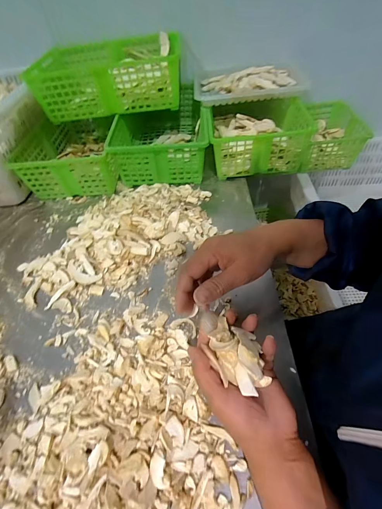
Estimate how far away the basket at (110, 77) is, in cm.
63.2
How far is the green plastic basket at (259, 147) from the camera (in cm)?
61.1
